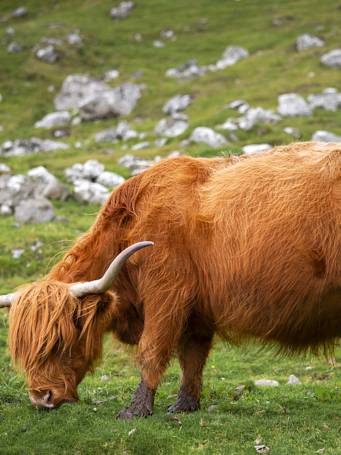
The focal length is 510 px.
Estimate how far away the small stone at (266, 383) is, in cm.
730.1
